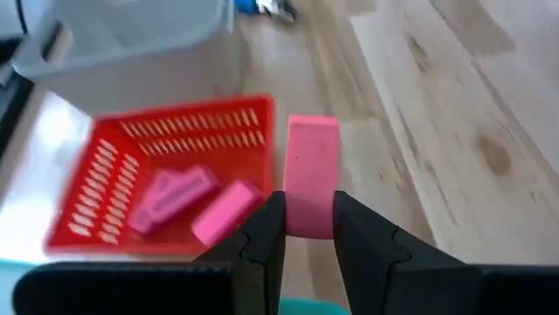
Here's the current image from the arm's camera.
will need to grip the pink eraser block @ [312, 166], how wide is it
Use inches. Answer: 0.8 inches
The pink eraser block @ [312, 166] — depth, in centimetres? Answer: 10.8 centimetres
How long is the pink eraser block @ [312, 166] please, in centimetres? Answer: 4.7 centimetres
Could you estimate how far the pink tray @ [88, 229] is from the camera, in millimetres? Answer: 208 millimetres
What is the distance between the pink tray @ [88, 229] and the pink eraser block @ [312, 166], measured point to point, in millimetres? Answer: 191 millimetres
